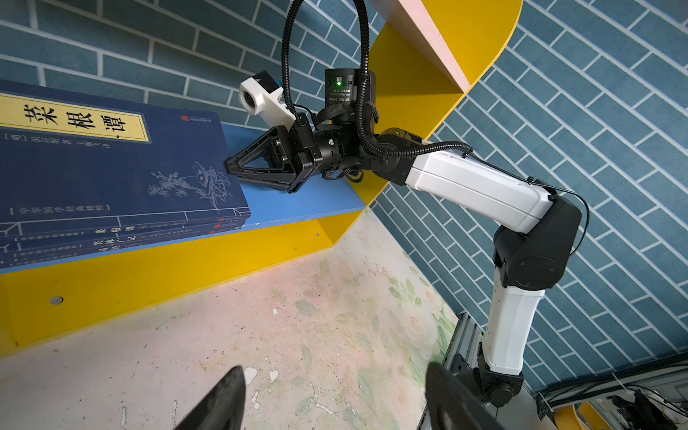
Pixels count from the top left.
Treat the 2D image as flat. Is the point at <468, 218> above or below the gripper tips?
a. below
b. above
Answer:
b
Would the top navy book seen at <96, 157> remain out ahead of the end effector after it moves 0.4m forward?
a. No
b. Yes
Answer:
a
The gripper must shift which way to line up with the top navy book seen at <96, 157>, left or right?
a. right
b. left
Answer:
b
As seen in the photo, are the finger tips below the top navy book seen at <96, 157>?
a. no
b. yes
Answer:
b
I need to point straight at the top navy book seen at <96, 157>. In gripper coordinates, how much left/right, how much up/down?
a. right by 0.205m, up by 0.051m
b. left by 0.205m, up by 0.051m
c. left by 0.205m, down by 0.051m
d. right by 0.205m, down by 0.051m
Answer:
b
